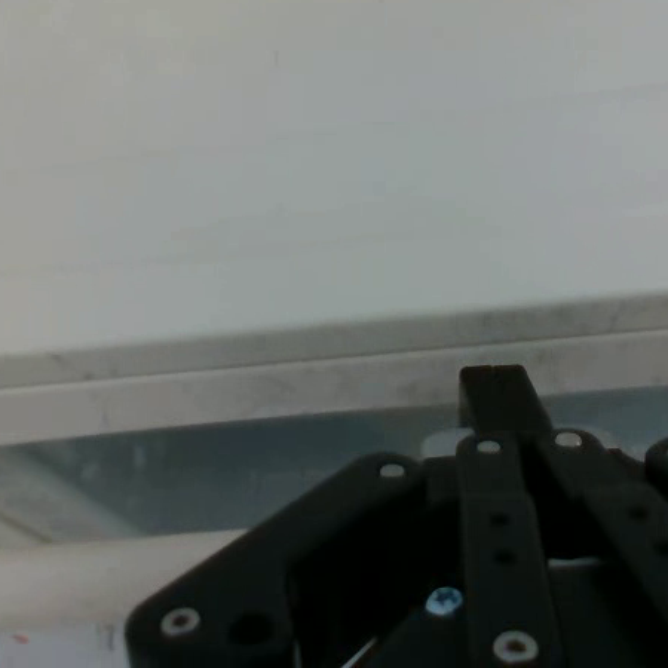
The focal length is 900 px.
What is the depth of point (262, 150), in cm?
22.0
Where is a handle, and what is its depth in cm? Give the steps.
Position in the image: (34, 587)
Edge pixels: (61, 545), (67, 622)
Size in the image = sqrt((67 - 61)^2 + (622 - 545)^2) = 77 px
Actual size: about 1.6 cm
Distance from the camera = focal length * actual size / size in the image = 900 * 1.6 / 77 = 18.7 cm
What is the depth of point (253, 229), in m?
0.209
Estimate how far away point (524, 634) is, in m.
0.097
